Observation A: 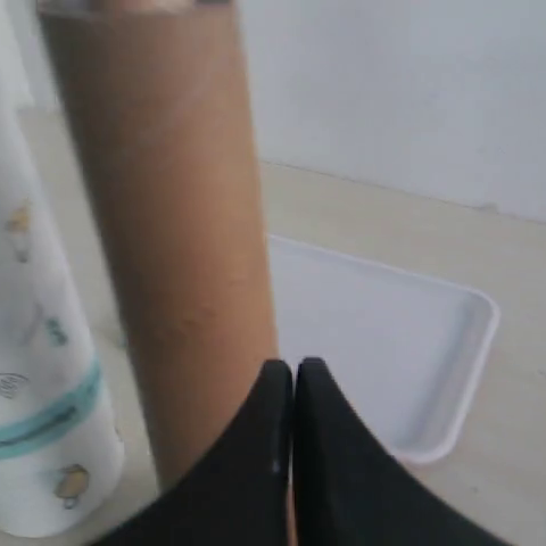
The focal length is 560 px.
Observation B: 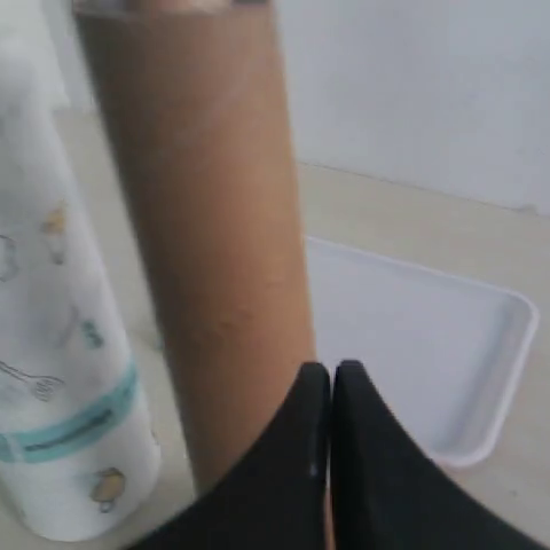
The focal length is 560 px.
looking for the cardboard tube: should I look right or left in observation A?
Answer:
left
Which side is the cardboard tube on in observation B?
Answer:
left
